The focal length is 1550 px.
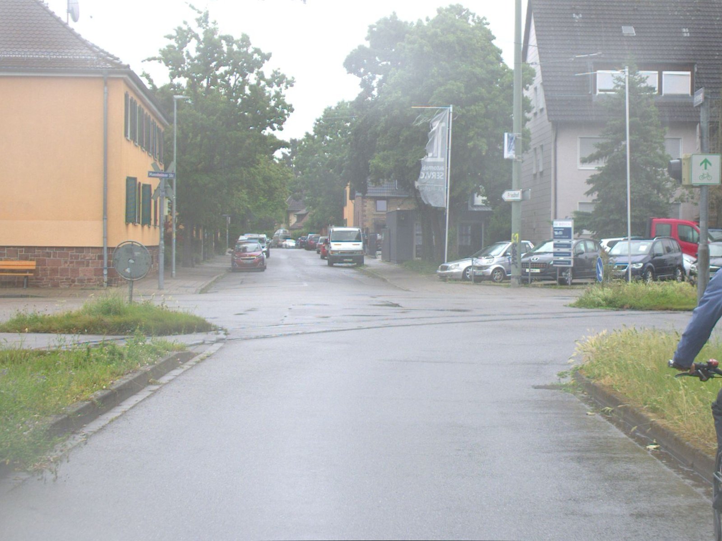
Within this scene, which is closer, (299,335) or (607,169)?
(299,335)

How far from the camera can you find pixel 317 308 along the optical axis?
33.5 m

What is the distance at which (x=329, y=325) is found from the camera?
2696 centimetres

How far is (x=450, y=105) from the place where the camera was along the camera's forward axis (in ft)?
211

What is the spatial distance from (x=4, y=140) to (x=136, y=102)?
4.22m

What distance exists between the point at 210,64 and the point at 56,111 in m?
27.0

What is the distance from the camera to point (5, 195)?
48.0 m

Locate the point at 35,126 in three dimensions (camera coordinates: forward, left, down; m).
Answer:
(48.03, 10.09, -4.45)

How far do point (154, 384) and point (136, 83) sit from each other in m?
33.8

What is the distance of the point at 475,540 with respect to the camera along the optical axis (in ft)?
26.4

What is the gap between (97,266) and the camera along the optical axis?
159 feet

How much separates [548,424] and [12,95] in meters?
37.2

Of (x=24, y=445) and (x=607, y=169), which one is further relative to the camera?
(x=607, y=169)

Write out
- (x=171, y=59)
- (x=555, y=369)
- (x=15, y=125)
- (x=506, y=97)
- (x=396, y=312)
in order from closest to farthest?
(x=555, y=369)
(x=396, y=312)
(x=15, y=125)
(x=506, y=97)
(x=171, y=59)

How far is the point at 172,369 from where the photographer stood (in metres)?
16.7

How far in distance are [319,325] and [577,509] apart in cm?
1797

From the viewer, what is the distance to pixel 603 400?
15.8 m

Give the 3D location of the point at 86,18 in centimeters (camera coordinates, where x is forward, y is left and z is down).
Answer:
(5213, 923, -843)

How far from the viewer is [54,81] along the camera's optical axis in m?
48.0

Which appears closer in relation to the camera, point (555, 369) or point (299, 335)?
point (555, 369)

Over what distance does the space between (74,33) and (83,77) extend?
1.95 meters

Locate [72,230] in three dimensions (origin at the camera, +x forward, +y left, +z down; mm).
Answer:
(48206, 8973, -1237)

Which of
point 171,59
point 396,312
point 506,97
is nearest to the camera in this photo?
point 396,312
